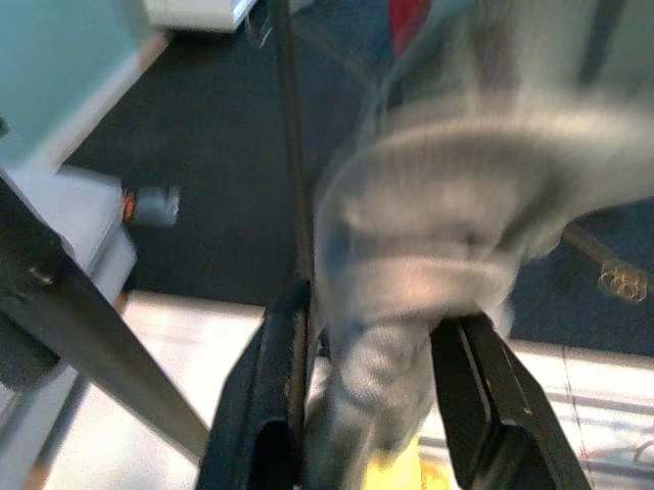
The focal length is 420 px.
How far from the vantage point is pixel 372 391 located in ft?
0.264

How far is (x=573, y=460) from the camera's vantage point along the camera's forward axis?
0.063 m

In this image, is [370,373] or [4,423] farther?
[4,423]

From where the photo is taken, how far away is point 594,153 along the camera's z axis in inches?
2.96

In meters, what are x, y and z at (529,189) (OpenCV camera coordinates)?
(0.038, -0.009, 0.078)

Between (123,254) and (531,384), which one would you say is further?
(123,254)

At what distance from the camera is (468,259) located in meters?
0.078

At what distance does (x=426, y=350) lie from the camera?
3.30 inches

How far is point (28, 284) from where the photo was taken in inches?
5.10

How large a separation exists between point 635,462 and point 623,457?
0.59 inches

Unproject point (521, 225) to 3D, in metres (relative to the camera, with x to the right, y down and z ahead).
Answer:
(0.038, -0.002, 0.081)

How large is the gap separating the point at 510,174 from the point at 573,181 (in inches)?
0.50

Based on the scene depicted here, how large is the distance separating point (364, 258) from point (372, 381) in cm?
2.4

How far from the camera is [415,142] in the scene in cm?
7.7

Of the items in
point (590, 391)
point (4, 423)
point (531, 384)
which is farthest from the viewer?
point (590, 391)

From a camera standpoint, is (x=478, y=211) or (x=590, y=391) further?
(x=590, y=391)

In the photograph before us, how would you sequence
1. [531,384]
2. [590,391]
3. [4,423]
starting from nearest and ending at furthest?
[531,384] < [4,423] < [590,391]

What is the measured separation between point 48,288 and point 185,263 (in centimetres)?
77.5

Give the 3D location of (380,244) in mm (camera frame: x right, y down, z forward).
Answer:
(10, 1, 82)

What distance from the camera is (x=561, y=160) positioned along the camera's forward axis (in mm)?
76

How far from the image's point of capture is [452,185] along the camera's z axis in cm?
7.7

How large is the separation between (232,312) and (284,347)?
2.512 ft

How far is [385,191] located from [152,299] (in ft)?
2.784
